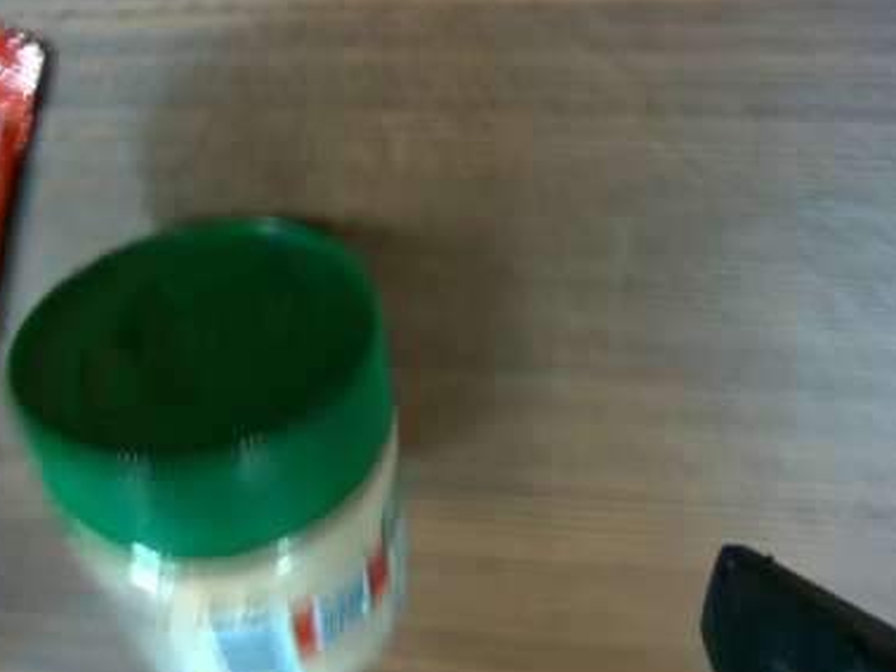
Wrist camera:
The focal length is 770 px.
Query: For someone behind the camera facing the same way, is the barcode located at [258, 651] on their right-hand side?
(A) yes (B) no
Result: B
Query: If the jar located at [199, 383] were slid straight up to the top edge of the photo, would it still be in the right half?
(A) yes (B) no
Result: B
